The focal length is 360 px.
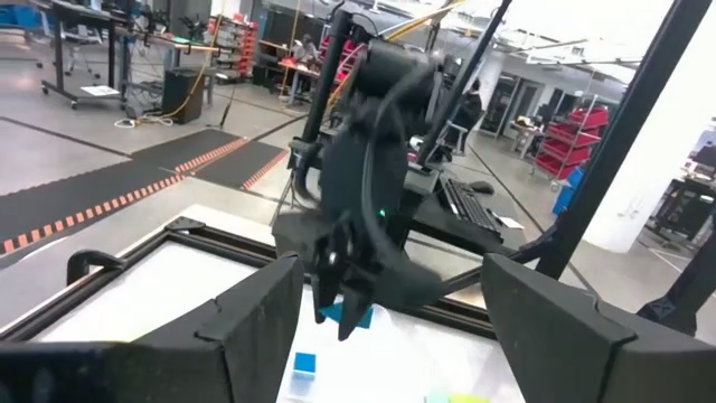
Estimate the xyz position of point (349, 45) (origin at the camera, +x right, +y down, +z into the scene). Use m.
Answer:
(-0.034, -0.471, 1.068)

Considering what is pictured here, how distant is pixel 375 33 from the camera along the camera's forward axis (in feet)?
3.42

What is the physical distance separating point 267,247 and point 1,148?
2.87 metres

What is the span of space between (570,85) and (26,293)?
573.5 centimetres

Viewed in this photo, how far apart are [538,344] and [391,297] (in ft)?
0.72

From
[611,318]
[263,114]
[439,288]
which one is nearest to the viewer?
[611,318]

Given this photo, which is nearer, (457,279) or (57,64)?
(457,279)

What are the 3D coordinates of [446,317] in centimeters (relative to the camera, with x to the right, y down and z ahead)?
(16.9, 22.1, 71.2)

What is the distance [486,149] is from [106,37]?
4981 mm

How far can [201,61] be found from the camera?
4374 mm

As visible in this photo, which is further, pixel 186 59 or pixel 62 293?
pixel 186 59

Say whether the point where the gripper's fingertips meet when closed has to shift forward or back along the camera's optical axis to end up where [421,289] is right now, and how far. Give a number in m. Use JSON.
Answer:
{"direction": "forward", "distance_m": 0.177}

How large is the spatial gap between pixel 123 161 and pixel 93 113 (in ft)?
3.72

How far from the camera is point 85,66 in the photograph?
4.04 m

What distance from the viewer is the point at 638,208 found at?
11.368ft

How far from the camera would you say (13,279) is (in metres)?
1.54

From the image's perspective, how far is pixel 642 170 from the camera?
333.6 cm

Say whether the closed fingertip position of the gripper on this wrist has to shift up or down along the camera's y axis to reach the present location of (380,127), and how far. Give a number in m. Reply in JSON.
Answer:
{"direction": "up", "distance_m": 0.073}

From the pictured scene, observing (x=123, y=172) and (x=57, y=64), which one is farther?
(x=57, y=64)

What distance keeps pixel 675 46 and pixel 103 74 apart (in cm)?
501.6

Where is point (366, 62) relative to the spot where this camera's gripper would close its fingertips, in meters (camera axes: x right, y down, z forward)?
(-0.006, -0.138, 0.191)

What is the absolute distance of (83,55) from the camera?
4.07 metres

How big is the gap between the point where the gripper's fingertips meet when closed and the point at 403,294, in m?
0.18

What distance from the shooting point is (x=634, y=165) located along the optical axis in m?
3.33

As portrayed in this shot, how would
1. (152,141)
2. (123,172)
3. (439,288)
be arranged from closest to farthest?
(439,288), (123,172), (152,141)

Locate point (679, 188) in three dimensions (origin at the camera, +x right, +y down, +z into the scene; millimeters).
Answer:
(3831, -195, 4310)

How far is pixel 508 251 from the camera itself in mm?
962
